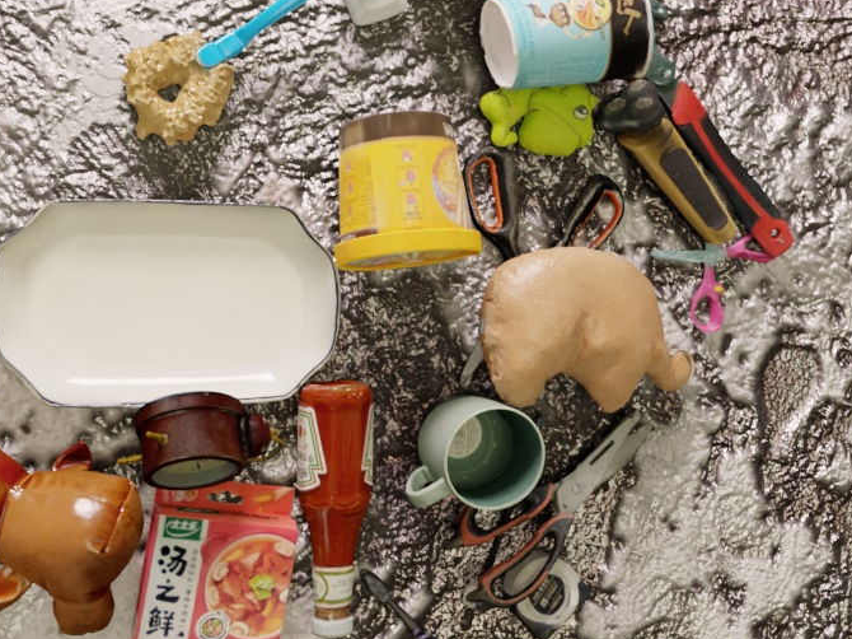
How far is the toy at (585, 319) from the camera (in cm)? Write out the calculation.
Opposite edges: (483, 356), (689, 357)
True size parallel to the image plane ≈ 17.8 cm
Size in pixels = sqrt((689 - 483)^2 + (357 - 356)^2) = 206 px
Focal length ≈ 1170 px
Distance from the camera = focal length * true size / size in pixels = 1170 * 17.8 / 206 = 101.1 cm
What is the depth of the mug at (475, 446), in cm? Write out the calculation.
Opposite edges: (417, 450), (544, 450)
True size parallel to the image plane ≈ 10.5 cm
Size in pixels = 544 - 417 = 127 px
Distance from the camera = focal length * true size / size in pixels = 1170 * 10.5 / 127 = 96.7 cm
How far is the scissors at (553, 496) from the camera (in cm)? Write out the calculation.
Opposite edges: (455, 539), (651, 428)
True size parallel to the image plane ≈ 19.5 cm
Size in pixels = sqrt((651 - 455)^2 + (539 - 428)^2) = 225 px
Distance from the camera = focal length * true size / size in pixels = 1170 * 19.5 / 225 = 101.4 cm
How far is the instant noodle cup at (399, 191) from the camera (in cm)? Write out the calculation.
Opposite edges: (408, 111), (408, 267)
True size parallel to the image plane ≈ 12.7 cm
Size in pixels = 267 - 111 = 156 px
Distance from the camera = focal length * true size / size in pixels = 1170 * 12.7 / 156 = 95.2 cm
